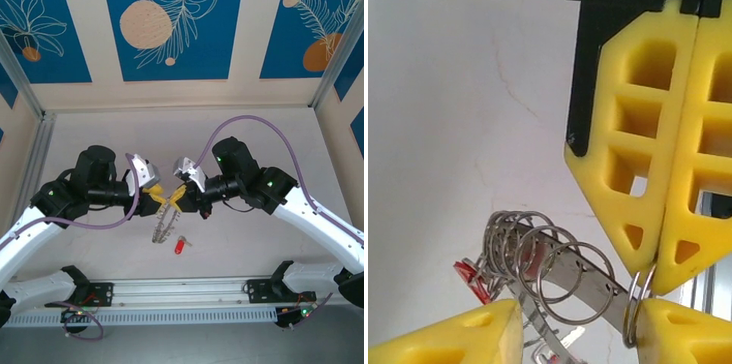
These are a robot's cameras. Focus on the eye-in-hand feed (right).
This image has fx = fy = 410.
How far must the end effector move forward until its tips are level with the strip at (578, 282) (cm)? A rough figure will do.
~3 cm.
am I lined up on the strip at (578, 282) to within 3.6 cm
Yes.
